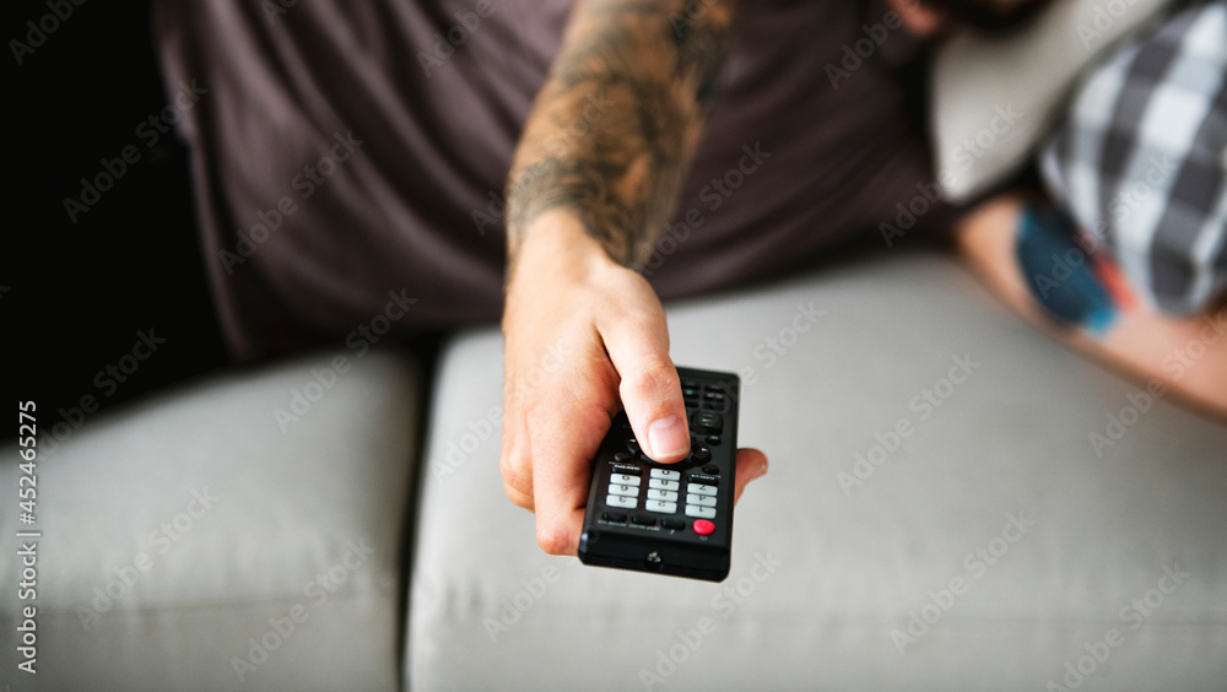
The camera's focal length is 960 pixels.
Query: Could you tell me whether the remote control would fit into a gap 3 centimetres wide? (Y/N)
Result: N
